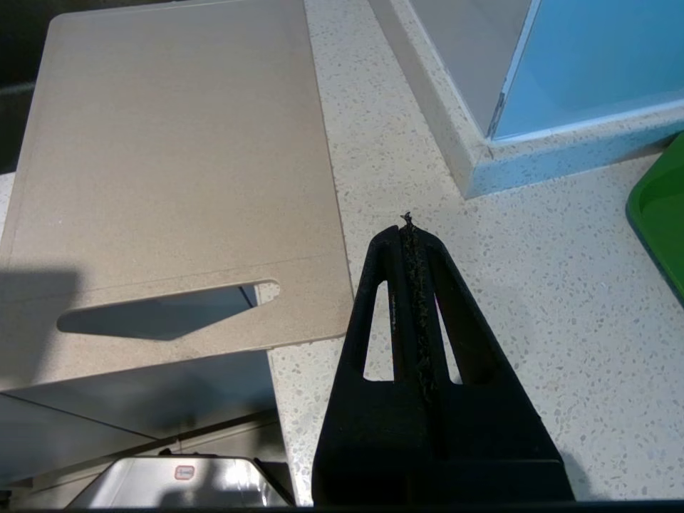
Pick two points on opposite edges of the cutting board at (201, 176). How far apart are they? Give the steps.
True size: about 24.4 cm
Edge pixels: (9, 207), (329, 156)
Apparent size = sqrt((329 - 9)^2 + (207 - 156)^2) = 324 px
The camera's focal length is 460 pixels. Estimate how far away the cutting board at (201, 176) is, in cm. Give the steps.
Distance = focal length * true size / apparent size = 460 * 24.4 / 324 = 34.6 cm
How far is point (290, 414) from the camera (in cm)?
27.9
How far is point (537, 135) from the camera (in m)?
0.336
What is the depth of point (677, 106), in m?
0.358
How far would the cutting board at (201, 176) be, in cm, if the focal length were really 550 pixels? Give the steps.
Distance = focal length * true size / apparent size = 550 * 24.4 / 324 = 41.4 cm
